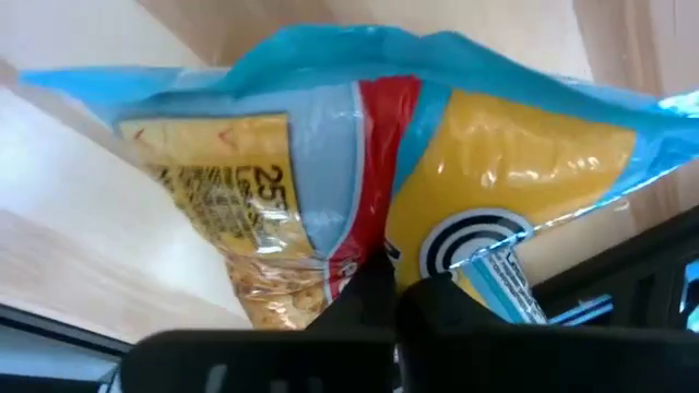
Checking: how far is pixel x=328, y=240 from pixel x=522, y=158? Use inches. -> 2 inches
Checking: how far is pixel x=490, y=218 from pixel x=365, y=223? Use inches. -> 1 inch
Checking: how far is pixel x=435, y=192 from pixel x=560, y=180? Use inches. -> 1 inch
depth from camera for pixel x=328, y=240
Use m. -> I'd estimate 0.09 meters.
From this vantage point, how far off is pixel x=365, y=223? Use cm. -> That's 9 centimeters.
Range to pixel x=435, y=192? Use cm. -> Pixel x=435, y=192 sits about 8 centimeters away.
